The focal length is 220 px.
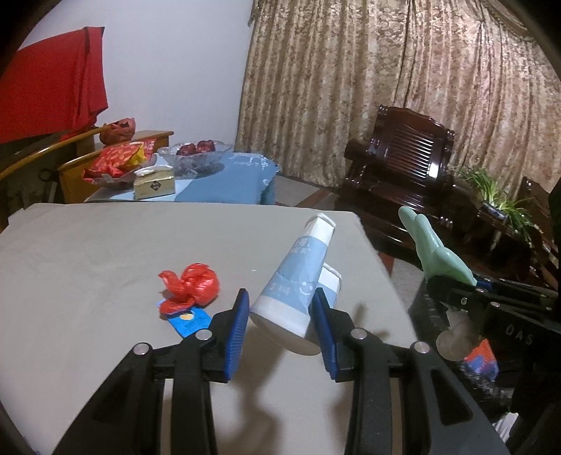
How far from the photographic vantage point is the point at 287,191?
1.95m

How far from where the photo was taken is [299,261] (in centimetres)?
12.2

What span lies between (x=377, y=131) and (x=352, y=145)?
59.5 centimetres

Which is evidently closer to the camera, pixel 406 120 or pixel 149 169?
pixel 149 169

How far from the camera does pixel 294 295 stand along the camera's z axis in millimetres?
110

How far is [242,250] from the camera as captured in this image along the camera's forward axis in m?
0.38

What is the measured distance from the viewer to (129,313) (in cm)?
22.9

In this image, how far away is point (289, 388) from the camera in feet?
0.62

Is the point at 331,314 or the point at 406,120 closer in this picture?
the point at 331,314

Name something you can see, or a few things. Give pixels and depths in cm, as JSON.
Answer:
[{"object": "blue wrapper", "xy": [188, 320], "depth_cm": 23.8}, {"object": "red plastic bag", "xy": [189, 288], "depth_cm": 24.8}, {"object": "grey table", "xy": [105, 252], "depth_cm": 31.4}]

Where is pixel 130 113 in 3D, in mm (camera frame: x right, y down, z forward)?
(-1167, -968, 1145)

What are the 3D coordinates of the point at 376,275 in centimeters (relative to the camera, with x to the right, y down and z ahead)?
(17.2, 6.8, 35.9)

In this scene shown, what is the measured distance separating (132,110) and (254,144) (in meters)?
1.46

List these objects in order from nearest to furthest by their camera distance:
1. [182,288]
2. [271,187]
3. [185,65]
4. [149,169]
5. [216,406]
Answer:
[216,406] < [182,288] < [149,169] < [271,187] < [185,65]

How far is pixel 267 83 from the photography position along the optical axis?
1913mm

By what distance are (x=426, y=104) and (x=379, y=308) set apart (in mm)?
1945

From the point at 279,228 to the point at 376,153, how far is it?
150.8cm

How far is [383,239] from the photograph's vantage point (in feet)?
4.31
